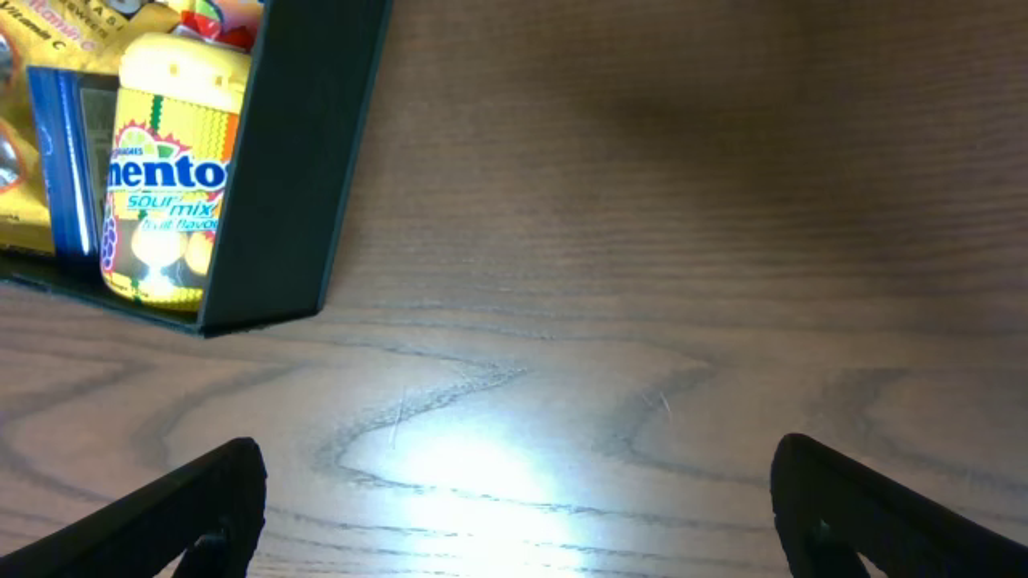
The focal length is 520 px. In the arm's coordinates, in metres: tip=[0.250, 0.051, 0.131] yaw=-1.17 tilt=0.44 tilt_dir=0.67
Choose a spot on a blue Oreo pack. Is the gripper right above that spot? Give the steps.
Blue Oreo pack: at (73, 95)
Spot straight below the gripper: (548, 361)
Offset right in the image ≈ -0.173 m
Offset up in the image ≈ 0.104 m
Image right, in the arm's axes = (cos(yaw), sin(yaw)) = (cos(-1.17), sin(-1.17)) = (0.390, -0.921)
Image up, in the arm's axes = (-sin(yaw), cos(yaw)) = (0.921, 0.390)
Move = offset right · image right + offset up · image up = -0.173 · (0.390, -0.921) + 0.104 · (0.921, 0.390) = (0.028, 0.200) m
Target = tip + move = (0.250, 0.051) + (0.028, 0.200) = (0.278, 0.251) m
Length of the move = √(0.028² + 0.200²) = 0.202 m
Lined up (within 0.02 m)? 0.202 ≥ 0.02, so no
